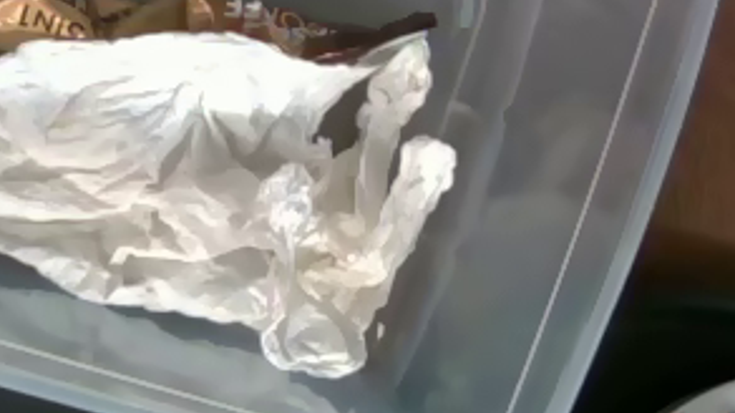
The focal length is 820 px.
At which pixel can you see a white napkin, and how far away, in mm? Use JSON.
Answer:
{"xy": [182, 159], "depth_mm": 244}

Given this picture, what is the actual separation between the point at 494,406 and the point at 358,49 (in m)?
0.112

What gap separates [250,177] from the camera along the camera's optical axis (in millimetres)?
247

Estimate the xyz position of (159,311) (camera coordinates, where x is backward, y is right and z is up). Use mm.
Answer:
(-251, -65, -33)

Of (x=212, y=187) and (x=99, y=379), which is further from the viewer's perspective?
(x=212, y=187)

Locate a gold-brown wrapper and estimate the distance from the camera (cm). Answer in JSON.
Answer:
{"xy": [81, 11], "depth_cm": 22.5}

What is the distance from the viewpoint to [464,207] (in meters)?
0.292

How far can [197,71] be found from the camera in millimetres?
235

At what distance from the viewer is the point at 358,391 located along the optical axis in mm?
276

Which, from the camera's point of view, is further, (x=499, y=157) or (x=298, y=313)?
(x=499, y=157)

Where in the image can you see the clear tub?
(607, 134)

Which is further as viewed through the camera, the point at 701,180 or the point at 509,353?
the point at 701,180

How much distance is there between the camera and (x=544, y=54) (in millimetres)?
272

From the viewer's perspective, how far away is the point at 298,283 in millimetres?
248

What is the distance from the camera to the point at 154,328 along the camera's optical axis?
250 millimetres

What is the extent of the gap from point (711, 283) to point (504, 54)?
13.1 centimetres

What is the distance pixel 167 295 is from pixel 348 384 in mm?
72

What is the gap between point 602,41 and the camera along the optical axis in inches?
9.22

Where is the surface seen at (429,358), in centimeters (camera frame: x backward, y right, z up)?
(-27.2, 2.0, -5.1)

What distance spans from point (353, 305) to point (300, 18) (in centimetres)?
9.2
